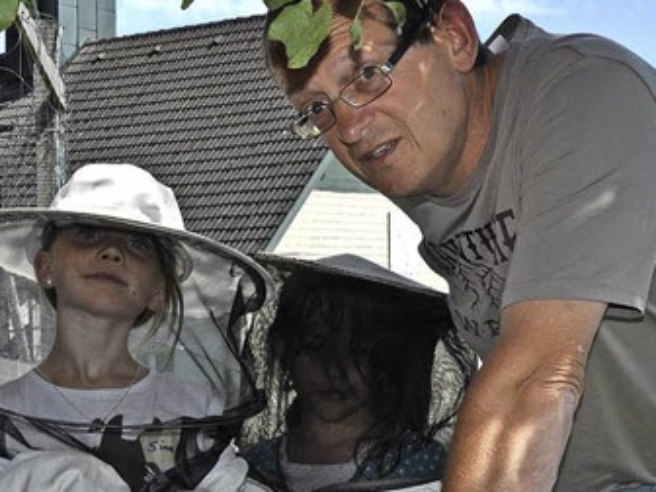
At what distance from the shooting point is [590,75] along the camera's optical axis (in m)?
1.91

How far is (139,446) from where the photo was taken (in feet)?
9.44

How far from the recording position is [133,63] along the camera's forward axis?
1542cm

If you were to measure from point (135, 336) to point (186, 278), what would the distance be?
0.51 ft

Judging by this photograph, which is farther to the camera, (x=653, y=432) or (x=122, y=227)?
(x=122, y=227)

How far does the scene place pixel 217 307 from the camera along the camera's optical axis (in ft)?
10.2

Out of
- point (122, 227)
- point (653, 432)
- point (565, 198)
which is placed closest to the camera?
point (565, 198)

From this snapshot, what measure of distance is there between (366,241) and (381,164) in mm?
13391

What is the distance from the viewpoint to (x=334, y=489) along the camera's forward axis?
308 cm

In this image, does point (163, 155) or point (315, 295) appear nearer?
point (315, 295)

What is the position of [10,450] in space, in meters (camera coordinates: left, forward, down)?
(0.57, 2.86, 0.36)

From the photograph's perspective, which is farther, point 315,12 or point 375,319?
point 375,319

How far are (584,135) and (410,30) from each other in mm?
340

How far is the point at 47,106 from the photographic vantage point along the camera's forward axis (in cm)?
516

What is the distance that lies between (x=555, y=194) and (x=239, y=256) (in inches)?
48.0

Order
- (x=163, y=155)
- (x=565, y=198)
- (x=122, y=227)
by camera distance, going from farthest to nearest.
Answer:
(x=163, y=155), (x=122, y=227), (x=565, y=198)

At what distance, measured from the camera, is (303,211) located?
14.9 m

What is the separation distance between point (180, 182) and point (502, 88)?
12.6 meters

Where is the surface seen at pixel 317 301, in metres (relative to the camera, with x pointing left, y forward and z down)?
(0.02, 3.24, 0.11)

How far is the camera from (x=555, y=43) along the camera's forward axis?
6.68ft

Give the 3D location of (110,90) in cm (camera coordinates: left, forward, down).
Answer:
(206, 1519, -147)

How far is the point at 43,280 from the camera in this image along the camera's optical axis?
3096 mm

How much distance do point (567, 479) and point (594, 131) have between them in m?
0.58
